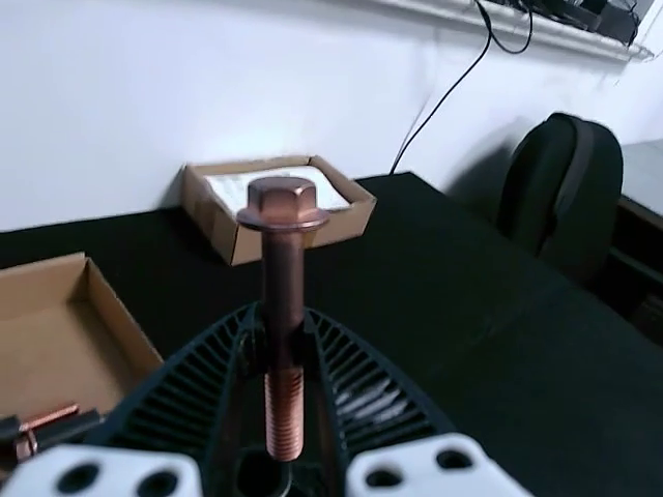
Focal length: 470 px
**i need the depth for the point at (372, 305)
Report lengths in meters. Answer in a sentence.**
The camera is separated from the point at (372, 305) by 0.459 m.

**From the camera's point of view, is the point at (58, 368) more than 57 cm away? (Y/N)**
N.

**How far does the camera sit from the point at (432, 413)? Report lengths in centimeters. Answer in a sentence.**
Along the camera's viewing axis, the point at (432, 413) is 8.5 cm out.

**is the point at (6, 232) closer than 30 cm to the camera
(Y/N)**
N.

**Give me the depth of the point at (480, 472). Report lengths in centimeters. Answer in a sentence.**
In this image, the depth of the point at (480, 472) is roughly 7.0 cm.

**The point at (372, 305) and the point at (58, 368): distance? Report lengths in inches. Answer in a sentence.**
The Euclidean distance from the point at (372, 305) to the point at (58, 368) measures 10.5 in.

